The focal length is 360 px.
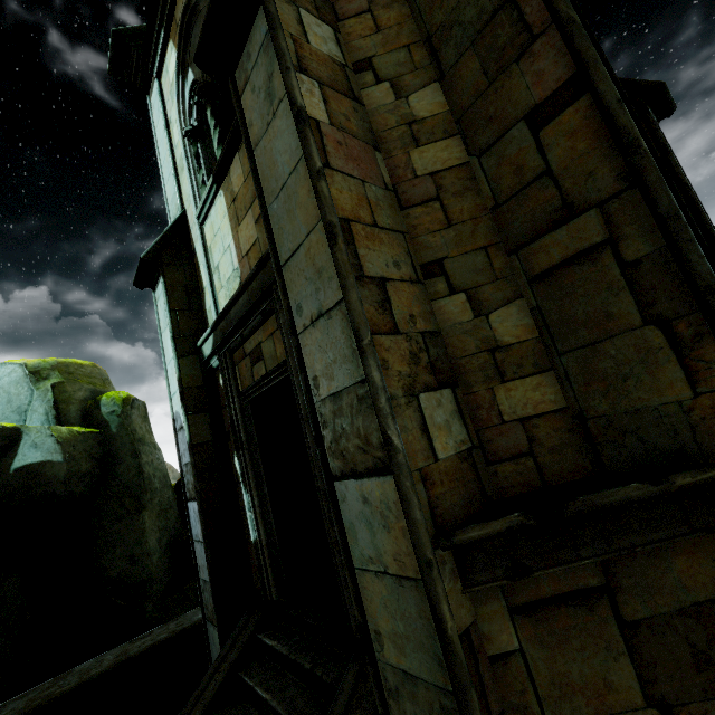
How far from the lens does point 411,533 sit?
189cm

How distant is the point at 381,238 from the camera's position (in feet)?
8.48

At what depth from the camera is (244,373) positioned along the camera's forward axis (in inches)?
190

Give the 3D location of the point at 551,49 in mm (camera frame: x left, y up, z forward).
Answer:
(-1286, 2041, 2371)

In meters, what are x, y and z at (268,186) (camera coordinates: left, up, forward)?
(0.72, 1.39, 2.90)

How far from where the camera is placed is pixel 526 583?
1.94 meters

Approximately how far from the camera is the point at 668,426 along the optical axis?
80.3 inches

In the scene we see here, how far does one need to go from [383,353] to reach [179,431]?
4677mm

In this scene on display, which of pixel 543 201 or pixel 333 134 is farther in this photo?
pixel 333 134

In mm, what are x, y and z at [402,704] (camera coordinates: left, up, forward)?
(-263, -2018, 2080)

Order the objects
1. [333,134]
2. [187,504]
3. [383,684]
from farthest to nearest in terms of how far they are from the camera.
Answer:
[187,504], [333,134], [383,684]

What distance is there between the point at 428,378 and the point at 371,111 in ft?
7.83

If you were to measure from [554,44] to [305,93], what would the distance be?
1.71 metres

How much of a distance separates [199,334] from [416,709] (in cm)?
526

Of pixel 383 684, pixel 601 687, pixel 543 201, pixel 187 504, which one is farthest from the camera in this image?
pixel 187 504

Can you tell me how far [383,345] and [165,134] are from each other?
7.09 m

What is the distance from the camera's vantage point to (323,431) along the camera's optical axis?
253 cm

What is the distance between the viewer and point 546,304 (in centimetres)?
250

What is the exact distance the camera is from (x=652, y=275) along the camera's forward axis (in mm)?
2049

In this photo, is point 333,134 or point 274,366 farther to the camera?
point 274,366

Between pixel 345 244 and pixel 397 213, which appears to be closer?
pixel 345 244

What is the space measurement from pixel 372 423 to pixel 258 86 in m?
2.87

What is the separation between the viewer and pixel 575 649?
6.11 ft
